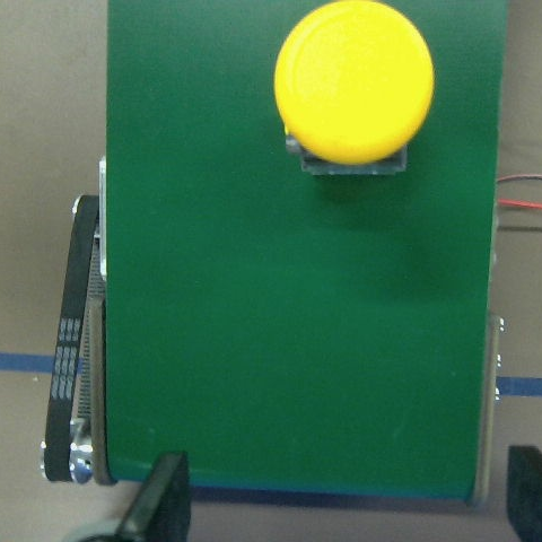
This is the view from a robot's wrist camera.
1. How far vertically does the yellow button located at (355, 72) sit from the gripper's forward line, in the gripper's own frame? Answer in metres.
Looks like 0.113 m up.
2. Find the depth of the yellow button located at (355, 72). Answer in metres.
Around 0.142 m.
